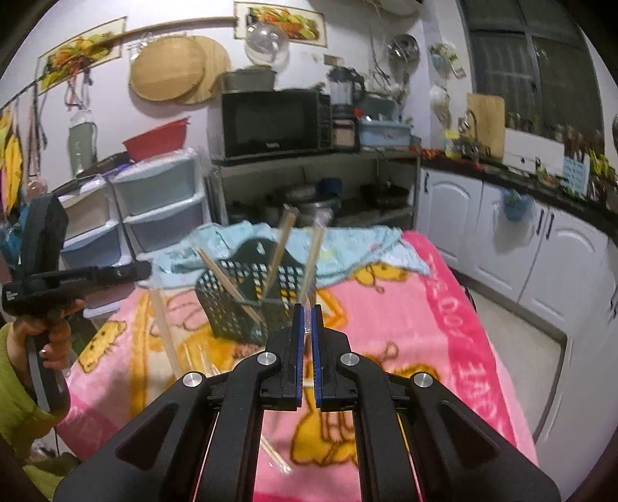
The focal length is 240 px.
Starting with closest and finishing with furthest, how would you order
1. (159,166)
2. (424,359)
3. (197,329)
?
1. (424,359)
2. (197,329)
3. (159,166)

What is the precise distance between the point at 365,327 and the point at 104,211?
940 millimetres

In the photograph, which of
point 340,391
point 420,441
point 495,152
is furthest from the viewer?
point 495,152

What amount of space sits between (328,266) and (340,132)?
0.73 m

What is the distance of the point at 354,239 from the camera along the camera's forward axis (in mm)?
668

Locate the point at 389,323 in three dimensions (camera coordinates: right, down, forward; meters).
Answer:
(0.147, 0.123, 0.389)

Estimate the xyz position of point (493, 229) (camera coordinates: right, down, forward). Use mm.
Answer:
(1004, -129, 982)

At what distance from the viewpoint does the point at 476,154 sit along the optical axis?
1.22 metres

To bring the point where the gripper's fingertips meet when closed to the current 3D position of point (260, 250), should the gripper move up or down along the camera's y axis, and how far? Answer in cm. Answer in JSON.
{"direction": "up", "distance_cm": 4.1}

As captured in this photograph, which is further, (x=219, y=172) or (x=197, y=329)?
(x=219, y=172)

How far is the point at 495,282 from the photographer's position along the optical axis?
1.04 m

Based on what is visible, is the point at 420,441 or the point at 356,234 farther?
the point at 356,234

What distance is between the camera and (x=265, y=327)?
0.34m

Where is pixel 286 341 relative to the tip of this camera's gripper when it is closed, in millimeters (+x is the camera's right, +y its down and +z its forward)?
(-10, 0, -36)

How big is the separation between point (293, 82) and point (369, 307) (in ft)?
4.10

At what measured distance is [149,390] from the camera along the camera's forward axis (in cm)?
26.7

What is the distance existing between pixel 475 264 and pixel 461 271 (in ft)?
0.39

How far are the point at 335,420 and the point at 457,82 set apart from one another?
212.2 cm

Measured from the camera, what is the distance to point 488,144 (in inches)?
46.62

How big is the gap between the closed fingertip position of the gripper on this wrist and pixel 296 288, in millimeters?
243

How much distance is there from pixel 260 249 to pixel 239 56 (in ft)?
3.80

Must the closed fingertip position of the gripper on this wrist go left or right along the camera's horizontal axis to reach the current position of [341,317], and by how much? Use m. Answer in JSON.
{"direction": "right", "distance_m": 0.062}

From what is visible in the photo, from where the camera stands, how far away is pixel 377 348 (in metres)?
0.33

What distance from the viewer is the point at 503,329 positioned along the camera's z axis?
90.7 cm

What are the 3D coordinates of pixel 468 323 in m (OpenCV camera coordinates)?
(0.300, 0.130, 0.351)

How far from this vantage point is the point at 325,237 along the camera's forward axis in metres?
0.70

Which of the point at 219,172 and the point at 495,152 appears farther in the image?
the point at 495,152
